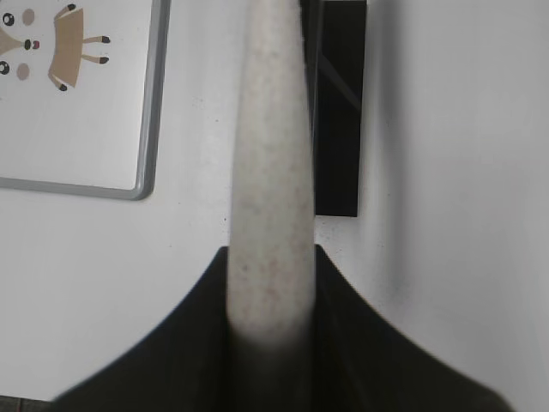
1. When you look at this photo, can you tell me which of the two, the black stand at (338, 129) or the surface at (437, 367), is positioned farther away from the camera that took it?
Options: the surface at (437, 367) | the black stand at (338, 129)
the black stand at (338, 129)
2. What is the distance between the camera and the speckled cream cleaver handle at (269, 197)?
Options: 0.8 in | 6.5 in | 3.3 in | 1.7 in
3.3 in
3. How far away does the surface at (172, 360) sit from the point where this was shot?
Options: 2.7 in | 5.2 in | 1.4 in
2.7 in
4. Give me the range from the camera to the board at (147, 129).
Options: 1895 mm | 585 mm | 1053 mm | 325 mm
325 mm
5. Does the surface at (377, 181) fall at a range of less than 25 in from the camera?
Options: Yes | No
Yes
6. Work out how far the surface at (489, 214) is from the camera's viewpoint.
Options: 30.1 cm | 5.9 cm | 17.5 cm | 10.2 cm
30.1 cm
